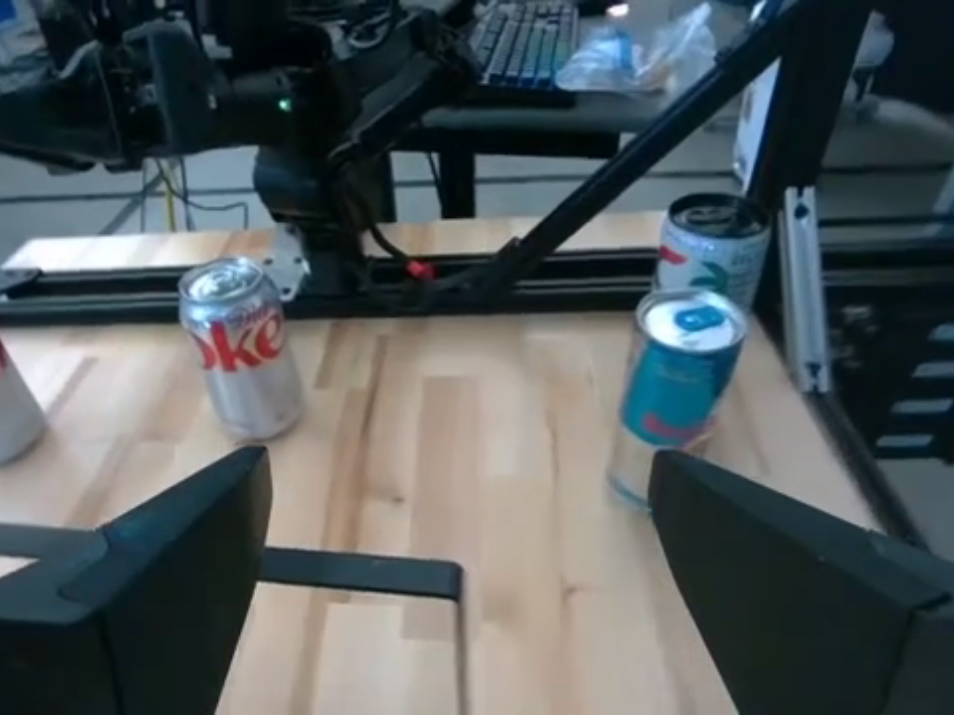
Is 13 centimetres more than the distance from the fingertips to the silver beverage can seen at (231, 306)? No
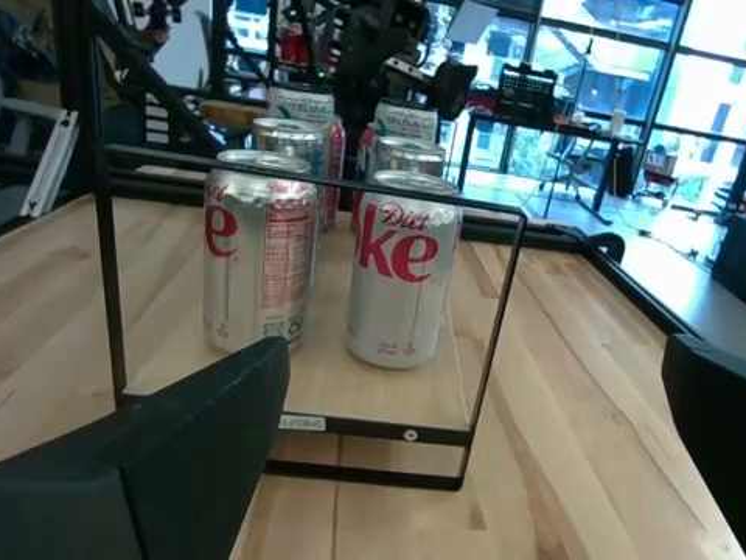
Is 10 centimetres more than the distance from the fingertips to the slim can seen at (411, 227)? No
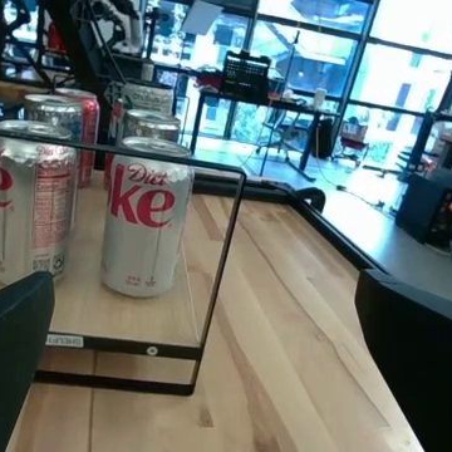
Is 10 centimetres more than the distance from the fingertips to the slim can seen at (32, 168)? No
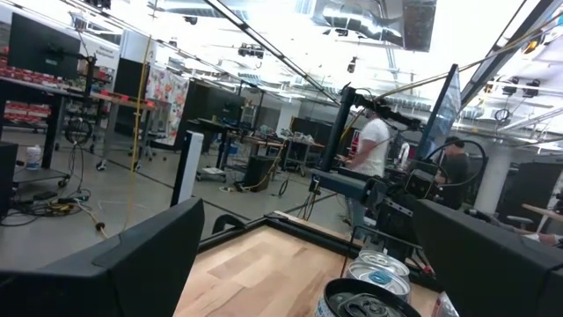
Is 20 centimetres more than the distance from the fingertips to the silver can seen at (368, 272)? Yes
